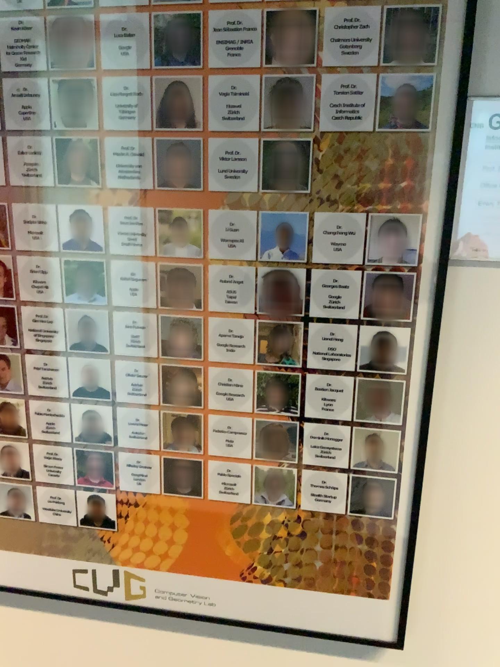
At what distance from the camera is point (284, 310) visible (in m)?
0.82

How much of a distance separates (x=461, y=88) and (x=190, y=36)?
365 millimetres

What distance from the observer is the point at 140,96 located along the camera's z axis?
0.78 meters

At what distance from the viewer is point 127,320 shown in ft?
2.84

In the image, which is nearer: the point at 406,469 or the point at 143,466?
the point at 406,469

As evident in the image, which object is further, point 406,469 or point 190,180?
point 406,469

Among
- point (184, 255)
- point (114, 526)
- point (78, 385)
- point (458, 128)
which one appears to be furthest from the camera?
point (114, 526)

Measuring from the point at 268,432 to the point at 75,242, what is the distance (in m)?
0.42

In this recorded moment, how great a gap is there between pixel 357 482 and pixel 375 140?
1.66 feet

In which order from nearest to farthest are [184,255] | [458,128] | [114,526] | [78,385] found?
[458,128] < [184,255] < [78,385] < [114,526]

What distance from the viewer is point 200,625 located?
1.01 metres

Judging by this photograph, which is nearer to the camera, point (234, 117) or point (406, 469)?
point (234, 117)

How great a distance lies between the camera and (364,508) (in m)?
0.88

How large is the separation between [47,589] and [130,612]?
0.16 meters

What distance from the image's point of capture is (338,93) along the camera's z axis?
29.1 inches

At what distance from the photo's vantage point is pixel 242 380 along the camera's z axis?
859mm

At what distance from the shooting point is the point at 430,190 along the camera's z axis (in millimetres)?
748

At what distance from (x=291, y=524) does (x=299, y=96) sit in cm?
65

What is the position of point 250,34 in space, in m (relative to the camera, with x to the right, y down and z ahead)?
(0.00, -0.39, 0.74)

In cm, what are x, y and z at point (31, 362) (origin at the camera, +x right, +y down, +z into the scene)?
(-36, 6, 92)

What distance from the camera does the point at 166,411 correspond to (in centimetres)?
90

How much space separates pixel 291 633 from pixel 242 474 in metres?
0.33

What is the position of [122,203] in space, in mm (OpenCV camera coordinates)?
(-187, -181, 823)
